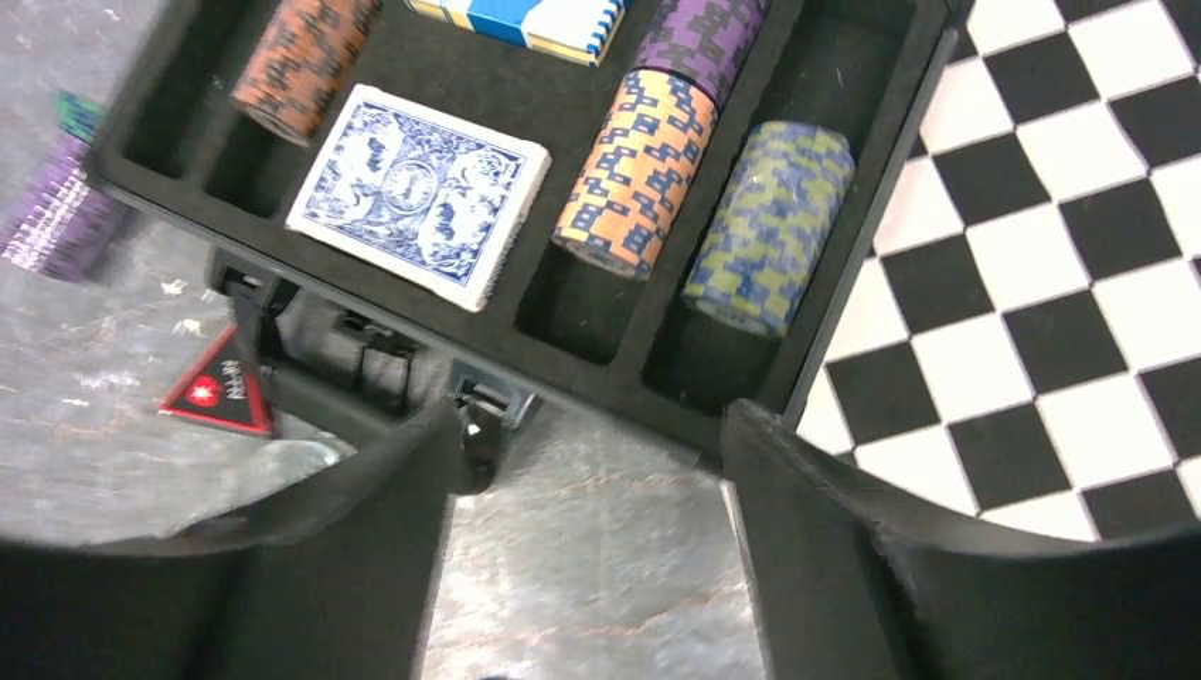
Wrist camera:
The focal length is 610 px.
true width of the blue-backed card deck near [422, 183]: 2.6 inches
